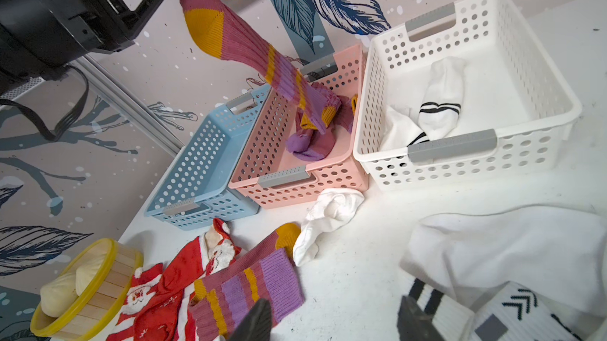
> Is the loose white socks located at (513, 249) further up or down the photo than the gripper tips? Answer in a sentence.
The loose white socks located at (513, 249) is further up in the photo.
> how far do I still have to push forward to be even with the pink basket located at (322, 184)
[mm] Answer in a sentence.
In the gripper's forward direction, the gap from the tips to the pink basket located at (322, 184) measures 248 millimeters.
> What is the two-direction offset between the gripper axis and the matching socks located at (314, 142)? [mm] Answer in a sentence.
It's 36 millimeters to the left and 76 millimeters down in the gripper's frame.
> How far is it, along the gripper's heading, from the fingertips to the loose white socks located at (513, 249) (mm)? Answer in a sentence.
The remaining forward travel before the fingers are even with the loose white socks located at (513, 249) is 113 millimeters.
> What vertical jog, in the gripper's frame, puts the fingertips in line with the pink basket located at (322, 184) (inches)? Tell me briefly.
Go 3.6 inches down.
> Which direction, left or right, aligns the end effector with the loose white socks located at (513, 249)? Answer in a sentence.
Compared with the jaws, the loose white socks located at (513, 249) is off to the right.
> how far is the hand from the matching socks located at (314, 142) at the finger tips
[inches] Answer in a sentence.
The matching socks located at (314, 142) is located 14.7 inches from the end effector's fingertips.
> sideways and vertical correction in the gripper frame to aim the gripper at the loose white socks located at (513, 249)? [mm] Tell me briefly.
Shift 166 millimeters to the right and 77 millimeters down.
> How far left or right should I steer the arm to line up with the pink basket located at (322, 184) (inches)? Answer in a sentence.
The side-to-side move that centers the gripper on the pink basket located at (322, 184) is 0.7 inches to the left.
